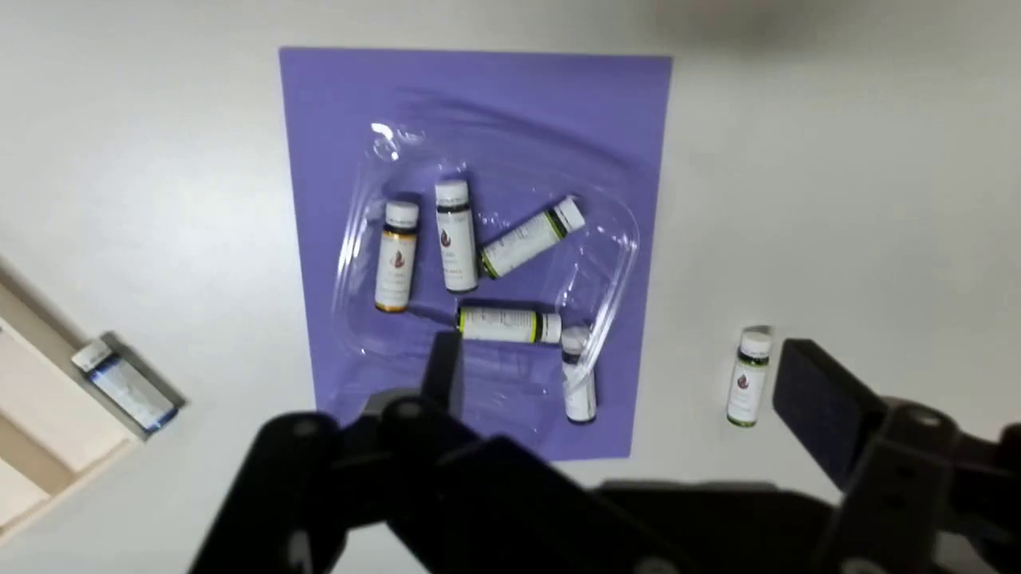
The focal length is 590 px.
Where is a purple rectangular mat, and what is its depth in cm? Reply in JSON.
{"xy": [479, 71], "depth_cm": 39.1}
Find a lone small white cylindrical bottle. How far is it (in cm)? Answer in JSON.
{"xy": [748, 378], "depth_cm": 46.6}
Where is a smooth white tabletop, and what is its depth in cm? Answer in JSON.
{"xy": [837, 199], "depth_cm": 44.5}
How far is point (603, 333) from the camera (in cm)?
46.3
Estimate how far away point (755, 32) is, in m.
0.401
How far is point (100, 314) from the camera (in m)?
0.426
